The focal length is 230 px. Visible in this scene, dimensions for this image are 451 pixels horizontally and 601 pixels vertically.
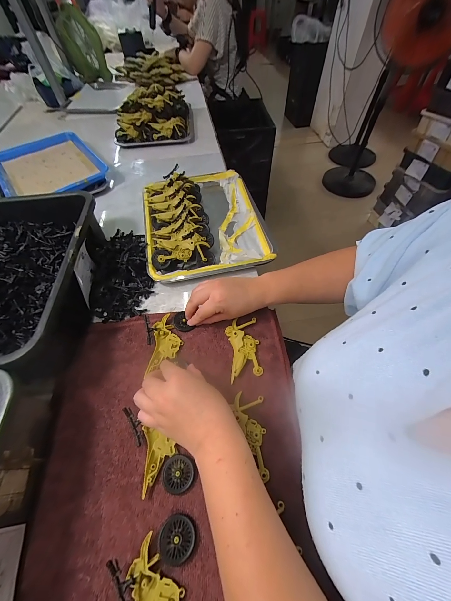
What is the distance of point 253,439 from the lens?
0.962 ft

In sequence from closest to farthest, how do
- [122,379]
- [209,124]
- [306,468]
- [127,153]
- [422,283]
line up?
[422,283]
[306,468]
[122,379]
[127,153]
[209,124]

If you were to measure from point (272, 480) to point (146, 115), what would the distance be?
1.006m

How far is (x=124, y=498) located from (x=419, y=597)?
0.271 m

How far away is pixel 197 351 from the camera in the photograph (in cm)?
36.4

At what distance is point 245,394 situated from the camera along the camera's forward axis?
0.328 metres

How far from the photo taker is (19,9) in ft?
2.772

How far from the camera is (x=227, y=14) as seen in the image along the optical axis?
3.880ft

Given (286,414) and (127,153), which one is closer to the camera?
(286,414)

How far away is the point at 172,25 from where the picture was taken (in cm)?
135.6

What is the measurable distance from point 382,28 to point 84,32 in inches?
73.32

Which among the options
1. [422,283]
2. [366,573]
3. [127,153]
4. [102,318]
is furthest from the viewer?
[127,153]

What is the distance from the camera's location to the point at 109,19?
1.736m

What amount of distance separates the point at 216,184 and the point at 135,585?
2.414 ft

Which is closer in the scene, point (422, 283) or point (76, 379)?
point (422, 283)

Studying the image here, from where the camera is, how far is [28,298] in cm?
41.4

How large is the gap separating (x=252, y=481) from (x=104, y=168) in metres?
0.769

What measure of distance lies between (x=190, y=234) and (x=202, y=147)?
1.599 ft

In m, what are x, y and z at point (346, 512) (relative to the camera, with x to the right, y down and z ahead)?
(0.092, 0.163, 0.178)

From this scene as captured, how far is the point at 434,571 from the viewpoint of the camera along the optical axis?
13.0cm

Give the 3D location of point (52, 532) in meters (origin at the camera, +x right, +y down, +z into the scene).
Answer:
(-0.187, 0.252, 0.252)

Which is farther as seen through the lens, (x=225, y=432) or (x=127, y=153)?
(x=127, y=153)

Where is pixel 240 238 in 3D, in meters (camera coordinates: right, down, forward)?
(0.034, -0.137, 0.513)
